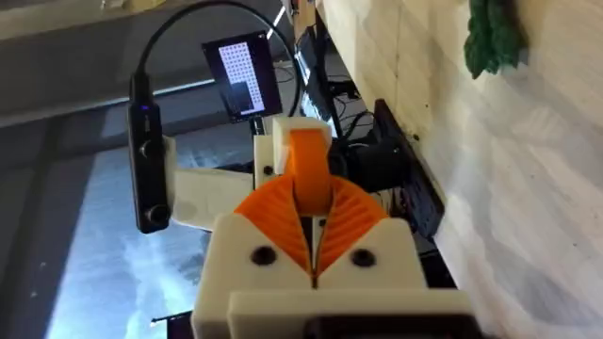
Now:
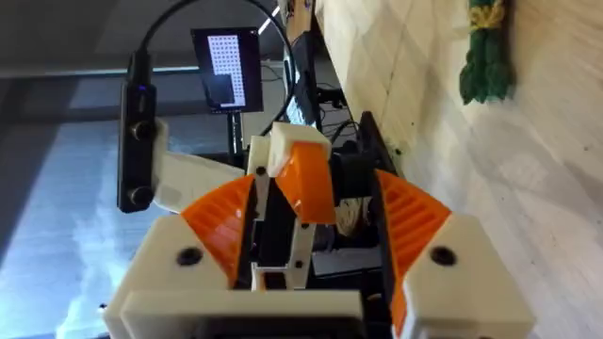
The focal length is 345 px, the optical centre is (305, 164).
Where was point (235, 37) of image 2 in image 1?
[244, 44]
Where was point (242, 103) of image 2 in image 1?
[261, 107]
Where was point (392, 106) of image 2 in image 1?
[403, 90]
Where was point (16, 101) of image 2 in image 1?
[54, 137]
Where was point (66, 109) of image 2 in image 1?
[99, 139]
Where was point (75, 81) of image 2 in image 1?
[104, 111]
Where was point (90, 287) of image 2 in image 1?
[145, 302]
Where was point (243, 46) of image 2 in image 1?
[253, 52]
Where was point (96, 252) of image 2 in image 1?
[146, 269]
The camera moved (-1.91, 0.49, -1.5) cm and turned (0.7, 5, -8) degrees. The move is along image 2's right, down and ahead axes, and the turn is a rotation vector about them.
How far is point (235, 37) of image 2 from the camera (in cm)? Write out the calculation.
Match in image 1: (244, 44)
Lens distortion: small
With the camera's turn undone = (244, 44) rotated by (-0.7, -5, 8) degrees = (230, 37)
Disparity in x = 230 - 235 = -5 px, too small to triangulate
Estimated depth: about 185.3 cm
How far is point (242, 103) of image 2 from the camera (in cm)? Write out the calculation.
Match in image 1: (261, 107)
Lens distortion: small
With the camera's turn undone = (261, 107) rotated by (-0.7, -5, 8) degrees = (238, 103)
Disparity in x = 238 - 242 = -4 px, too small to triangulate
Estimated depth: about 220.3 cm
